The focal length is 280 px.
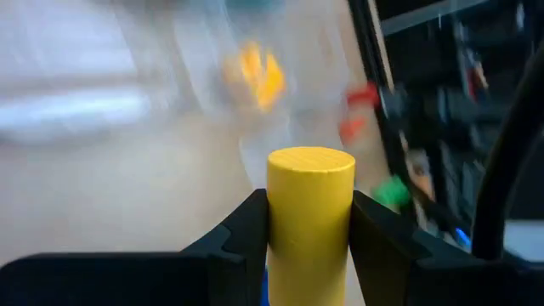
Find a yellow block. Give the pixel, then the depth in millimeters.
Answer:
[310, 204], 84 millimeters

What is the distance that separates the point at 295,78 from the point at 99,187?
29.8 centimetres

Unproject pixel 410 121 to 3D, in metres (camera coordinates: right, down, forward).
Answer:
(0.305, -0.076, 0.612)

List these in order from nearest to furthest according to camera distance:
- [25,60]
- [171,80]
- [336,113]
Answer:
[25,60] < [171,80] < [336,113]

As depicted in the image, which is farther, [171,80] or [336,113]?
[336,113]

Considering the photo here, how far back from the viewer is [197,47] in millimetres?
292

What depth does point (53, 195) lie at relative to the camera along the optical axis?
189 mm

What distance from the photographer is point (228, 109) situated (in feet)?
1.023

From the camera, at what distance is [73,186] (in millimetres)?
198

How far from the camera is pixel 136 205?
0.746 ft

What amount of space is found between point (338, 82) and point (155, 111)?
0.362 metres

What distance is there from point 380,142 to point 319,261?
0.577 metres

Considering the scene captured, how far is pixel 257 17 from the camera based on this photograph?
0.366 metres

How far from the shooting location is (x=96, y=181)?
209mm

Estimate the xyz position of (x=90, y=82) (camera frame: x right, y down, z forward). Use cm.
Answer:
(-14.5, -5.8, 21.5)

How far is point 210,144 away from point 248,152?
5.2cm

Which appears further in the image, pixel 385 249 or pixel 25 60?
pixel 25 60

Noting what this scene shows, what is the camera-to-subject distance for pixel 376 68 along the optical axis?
2.091 feet
